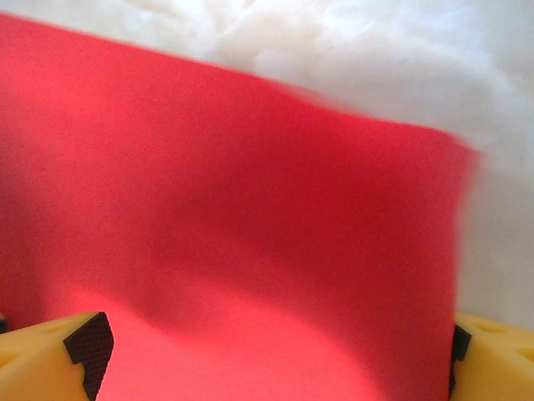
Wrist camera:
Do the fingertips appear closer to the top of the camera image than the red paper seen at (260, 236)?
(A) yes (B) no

B

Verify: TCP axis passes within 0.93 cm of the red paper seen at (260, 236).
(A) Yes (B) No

B

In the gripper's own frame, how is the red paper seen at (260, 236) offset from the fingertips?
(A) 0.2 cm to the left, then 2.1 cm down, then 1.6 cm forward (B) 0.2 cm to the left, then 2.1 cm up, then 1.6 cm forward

B

